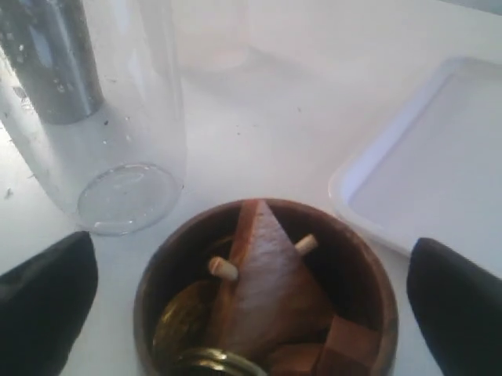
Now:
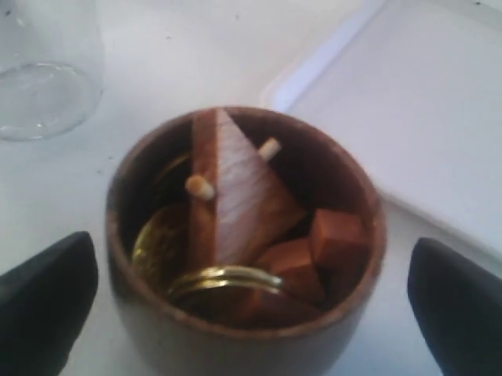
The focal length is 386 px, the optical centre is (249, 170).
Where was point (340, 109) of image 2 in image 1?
[408, 195]
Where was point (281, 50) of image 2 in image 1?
[343, 140]
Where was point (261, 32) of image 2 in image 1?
[322, 124]
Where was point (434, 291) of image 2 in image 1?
on the gripper
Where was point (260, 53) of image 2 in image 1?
[322, 144]
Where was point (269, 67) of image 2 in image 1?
[332, 157]
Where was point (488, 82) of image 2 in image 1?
out of view
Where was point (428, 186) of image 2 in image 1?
out of view
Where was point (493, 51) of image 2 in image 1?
out of view
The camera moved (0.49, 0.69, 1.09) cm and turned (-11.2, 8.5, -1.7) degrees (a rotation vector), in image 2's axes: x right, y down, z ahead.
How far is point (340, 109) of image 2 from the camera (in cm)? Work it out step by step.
Same point in image 1: (408, 195)
Lens distortion: small
Corrected for the turn = (408, 195) rotated by (11.2, -8.5, 1.7) degrees = (345, 123)
Shift in y = 123 - 109 = 14 px
Pixels from centre = 123 - 170 = -47 px
Depth = (focal length * move down - pixels from centre * move ahead) / shift = (386 * 0.69 - (-47) * 1.09) / 14 = (266.34 - (-51.23)) / 14 = 317.57 / 14 = 22.7 cm
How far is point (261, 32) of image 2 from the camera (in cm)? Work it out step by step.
Same point in image 1: (322, 124)
Lens distortion: small
Corrected for the turn = (322, 124) rotated by (11.2, -8.5, 1.7) degrees = (268, 47)
Shift in y = 47 - 32 = 15 px
Pixels from centre = 47 - 170 = -123 px
Depth = (focal length * move down - pixels from centre * move ahead) / shift = (386 * 0.69 - (-123) * 1.09) / 15 = (266.34 - (-134.07)) / 15 = 400.41 / 15 = 26.7 cm
